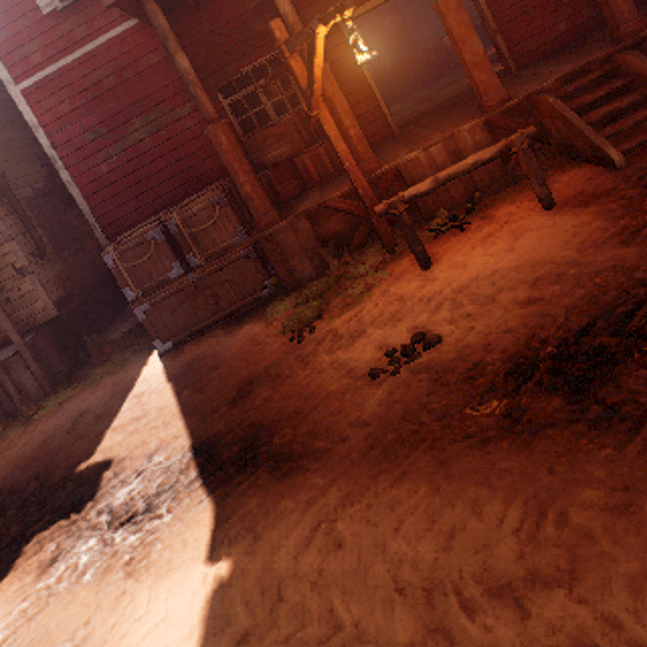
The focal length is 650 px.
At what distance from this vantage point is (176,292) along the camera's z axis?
9613 millimetres

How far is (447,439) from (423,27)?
20.9m

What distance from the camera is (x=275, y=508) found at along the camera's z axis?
4.67m

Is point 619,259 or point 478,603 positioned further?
point 619,259

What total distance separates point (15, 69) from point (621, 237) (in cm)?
1045

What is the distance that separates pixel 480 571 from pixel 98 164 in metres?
10.4

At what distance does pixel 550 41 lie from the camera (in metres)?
11.1

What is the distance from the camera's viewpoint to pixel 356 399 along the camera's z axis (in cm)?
552

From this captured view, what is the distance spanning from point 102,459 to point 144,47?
7422 mm

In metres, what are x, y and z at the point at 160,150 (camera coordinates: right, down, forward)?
(-3.03, -3.23, 11.51)

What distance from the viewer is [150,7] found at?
823 cm

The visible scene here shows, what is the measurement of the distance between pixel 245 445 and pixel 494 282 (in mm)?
2736

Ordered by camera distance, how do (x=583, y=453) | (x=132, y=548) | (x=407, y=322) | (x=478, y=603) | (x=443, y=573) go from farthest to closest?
1. (x=407, y=322)
2. (x=132, y=548)
3. (x=583, y=453)
4. (x=443, y=573)
5. (x=478, y=603)

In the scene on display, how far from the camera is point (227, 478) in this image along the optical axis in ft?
17.8

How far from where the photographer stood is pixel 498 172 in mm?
8959

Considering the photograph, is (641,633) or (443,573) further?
(443,573)

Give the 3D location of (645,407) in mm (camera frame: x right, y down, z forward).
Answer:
(1752, 424, 3751)

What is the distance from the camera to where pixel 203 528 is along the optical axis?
493 centimetres

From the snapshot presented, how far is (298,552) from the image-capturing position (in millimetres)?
4152

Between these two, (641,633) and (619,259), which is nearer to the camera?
(641,633)

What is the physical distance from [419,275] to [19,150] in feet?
34.6

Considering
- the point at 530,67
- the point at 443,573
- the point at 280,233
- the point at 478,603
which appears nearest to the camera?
the point at 478,603

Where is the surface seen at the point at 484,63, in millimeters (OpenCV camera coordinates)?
(2207, -3595, 8581)
